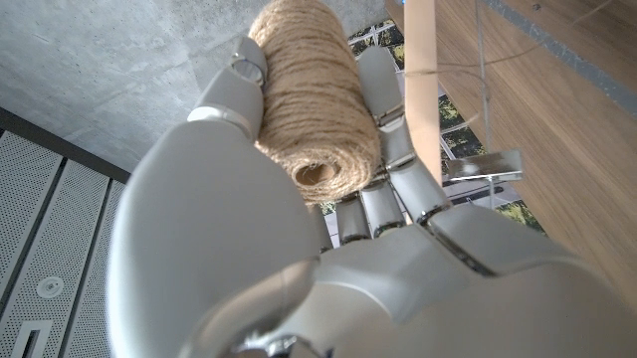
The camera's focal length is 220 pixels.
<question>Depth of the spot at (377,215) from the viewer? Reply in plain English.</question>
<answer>It's about 12.2 centimeters away.</answer>
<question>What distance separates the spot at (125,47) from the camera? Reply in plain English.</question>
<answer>Roughly 82.4 centimeters from the viewpoint.</answer>
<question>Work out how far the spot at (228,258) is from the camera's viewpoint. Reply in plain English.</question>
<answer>That's 4.6 centimeters.</answer>
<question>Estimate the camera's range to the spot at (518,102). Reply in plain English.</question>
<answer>Maybe 42.7 centimeters.</answer>
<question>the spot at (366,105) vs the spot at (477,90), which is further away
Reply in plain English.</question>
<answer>Farther: the spot at (477,90)</answer>
